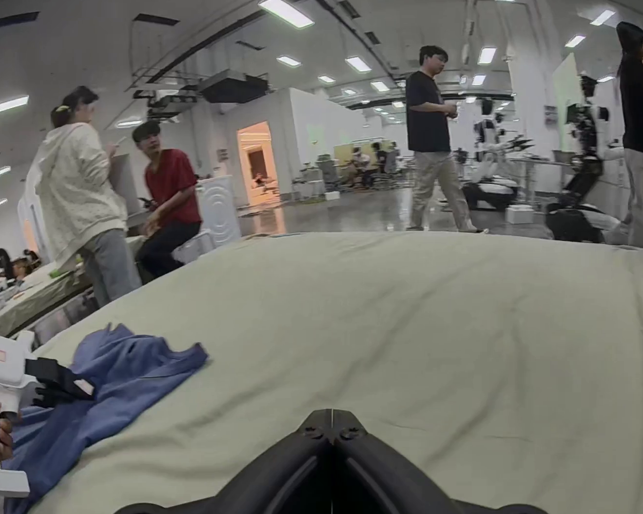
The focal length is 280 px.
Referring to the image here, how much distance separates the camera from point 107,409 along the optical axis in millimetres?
265

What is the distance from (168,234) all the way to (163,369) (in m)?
1.520

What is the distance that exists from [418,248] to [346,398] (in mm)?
564

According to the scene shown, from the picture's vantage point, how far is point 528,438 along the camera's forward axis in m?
0.174

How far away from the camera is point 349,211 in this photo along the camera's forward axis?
4.513 meters

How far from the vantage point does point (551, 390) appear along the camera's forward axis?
21.7 cm

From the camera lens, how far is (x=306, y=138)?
7.110 m

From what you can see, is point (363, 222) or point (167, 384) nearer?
point (167, 384)

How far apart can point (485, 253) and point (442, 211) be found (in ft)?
11.142

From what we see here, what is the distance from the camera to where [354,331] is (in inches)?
16.06

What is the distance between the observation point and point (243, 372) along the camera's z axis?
348mm

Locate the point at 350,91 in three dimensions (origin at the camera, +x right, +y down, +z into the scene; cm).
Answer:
(77.2, -480.2, 717.2)

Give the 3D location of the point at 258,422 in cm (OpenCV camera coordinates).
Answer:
(-7.1, 17.7, 25.9)

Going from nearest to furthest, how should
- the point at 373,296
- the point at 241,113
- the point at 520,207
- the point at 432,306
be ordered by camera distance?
the point at 432,306, the point at 373,296, the point at 520,207, the point at 241,113

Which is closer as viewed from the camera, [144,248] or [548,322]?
[548,322]

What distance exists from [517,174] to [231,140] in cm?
720.8

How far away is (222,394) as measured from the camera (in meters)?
0.307

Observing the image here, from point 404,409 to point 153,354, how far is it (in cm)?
36.4

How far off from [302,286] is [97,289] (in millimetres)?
1251

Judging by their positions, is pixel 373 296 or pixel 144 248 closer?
pixel 373 296

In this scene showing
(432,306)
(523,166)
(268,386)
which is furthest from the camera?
(523,166)

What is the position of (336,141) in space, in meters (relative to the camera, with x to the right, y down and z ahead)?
(0.400, -3.389, 7.730)

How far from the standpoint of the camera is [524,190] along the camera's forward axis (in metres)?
3.353
